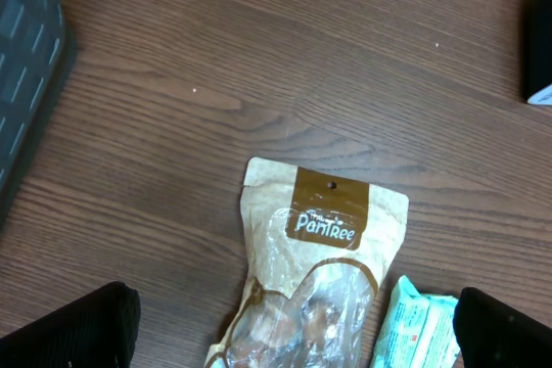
**How much should the hand move up or down, in its own frame, to line up with the teal packet in meters?**
down: 0.180

**What's the sideways correction so the jaws line up with the teal packet in meters?**
right: 0.109

**The snack bag at pixel [325, 220] — how far ahead of the fingertips along the approach axis in meters?**
0.172

**Looking at the image, does the snack bag at pixel [325, 220] sit to the right of the end effector? (yes/no)**
Yes.

**Please estimate how far the teal packet lies ahead of the gripper tips along its pointing axis. (in meters)**
0.128

